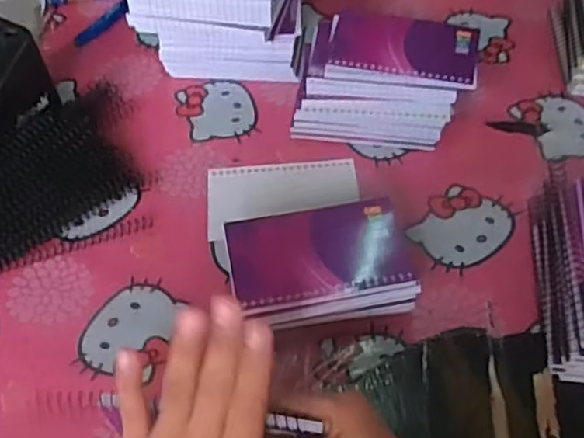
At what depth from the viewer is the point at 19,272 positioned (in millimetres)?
505

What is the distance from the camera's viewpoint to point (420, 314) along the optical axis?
1.549 feet

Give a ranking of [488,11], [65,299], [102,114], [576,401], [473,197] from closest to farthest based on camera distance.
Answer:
1. [576,401]
2. [65,299]
3. [473,197]
4. [102,114]
5. [488,11]

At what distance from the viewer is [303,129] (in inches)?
23.10

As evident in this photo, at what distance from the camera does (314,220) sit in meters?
0.483

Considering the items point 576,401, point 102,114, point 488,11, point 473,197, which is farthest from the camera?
point 488,11

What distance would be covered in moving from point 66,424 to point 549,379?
1.130ft

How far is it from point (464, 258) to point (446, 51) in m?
0.196

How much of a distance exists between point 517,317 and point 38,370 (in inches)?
14.23

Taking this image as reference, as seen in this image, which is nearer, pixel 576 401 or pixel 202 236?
pixel 576 401

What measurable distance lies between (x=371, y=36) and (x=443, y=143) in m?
0.117

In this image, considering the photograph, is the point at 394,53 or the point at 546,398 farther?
the point at 394,53

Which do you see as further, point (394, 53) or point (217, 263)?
point (394, 53)

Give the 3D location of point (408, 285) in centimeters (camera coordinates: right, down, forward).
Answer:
(8.5, 5.0, 45.5)

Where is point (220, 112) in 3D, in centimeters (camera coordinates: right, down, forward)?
(-6.9, -10.2, 61.9)

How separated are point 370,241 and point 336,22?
0.242 meters

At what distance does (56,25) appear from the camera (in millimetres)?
710

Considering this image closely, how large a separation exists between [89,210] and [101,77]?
17.3 cm

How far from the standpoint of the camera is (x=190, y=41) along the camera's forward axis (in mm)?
626

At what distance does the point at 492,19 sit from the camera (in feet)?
2.267

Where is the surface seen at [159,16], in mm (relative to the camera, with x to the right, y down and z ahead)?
(-121, -182, 589)

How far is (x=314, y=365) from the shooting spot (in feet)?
1.470

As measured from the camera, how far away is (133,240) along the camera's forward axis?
1.729 ft
